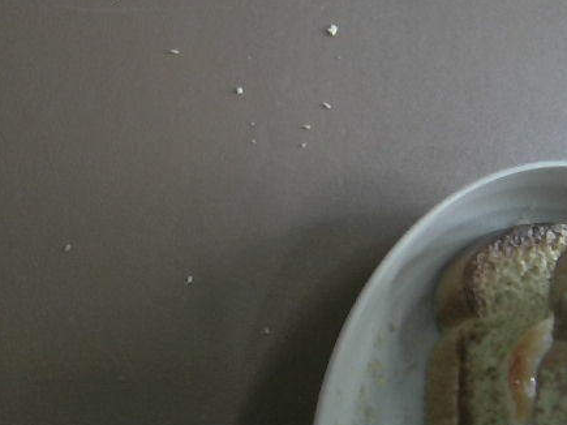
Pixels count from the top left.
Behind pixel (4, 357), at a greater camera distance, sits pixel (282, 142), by 41 millimeters.
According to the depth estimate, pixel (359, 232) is 198 millimeters from the camera.
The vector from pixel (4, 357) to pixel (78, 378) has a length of 19 millimeters.
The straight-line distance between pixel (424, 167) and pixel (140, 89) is 100 millimeters.
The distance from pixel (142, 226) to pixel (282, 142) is 52 millimeters.
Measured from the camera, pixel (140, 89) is 180 millimeters away.
